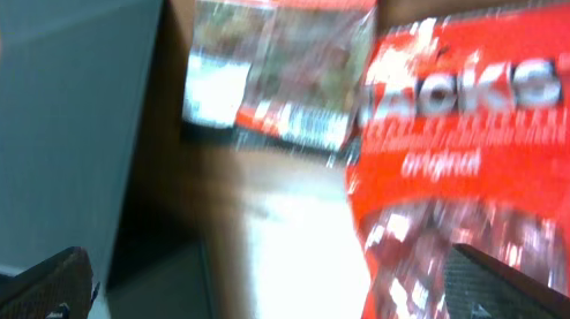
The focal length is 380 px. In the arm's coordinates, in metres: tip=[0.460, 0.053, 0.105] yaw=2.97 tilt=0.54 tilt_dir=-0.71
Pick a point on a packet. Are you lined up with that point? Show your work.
Packet: pixel (478, 173)
Where the gripper would land: (354, 186)
Offset right in the image: about 0.050 m
Offset up in the image: about 0.013 m
Image right, in the arm's axes = (cos(yaw), sin(yaw)) = (cos(2.97), sin(2.97)) = (-0.985, 0.171)
Image up, in the arm's axes = (-sin(yaw), cos(yaw)) = (-0.171, -0.985)
Move = offset right * image right + offset up * image up = 0.050 * (-0.985, 0.171) + 0.013 * (-0.171, -0.985) = (-0.051, -0.004) m
Goal = tip + move = (0.460, 0.053) + (-0.051, -0.004) = (0.409, 0.049) m
Distance to move = sqrt((-0.051)^2 + (-0.004)^2) = 0.051 m
Lined up (within 0.02 m)? 0.051 >= 0.02, so no
